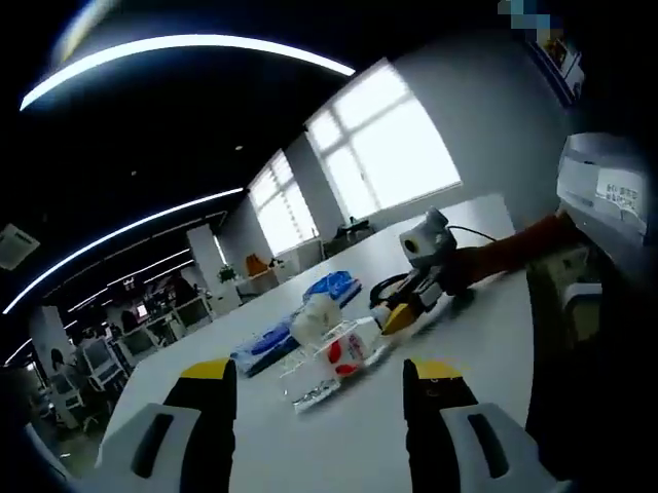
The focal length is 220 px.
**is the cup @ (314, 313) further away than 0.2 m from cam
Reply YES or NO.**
YES

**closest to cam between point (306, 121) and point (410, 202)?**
point (410, 202)

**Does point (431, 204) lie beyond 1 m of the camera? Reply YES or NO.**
YES

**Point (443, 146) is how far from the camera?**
1.83 m

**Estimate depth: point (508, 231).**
0.44 m

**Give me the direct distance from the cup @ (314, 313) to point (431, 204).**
2.25 m

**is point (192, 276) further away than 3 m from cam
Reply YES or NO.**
YES

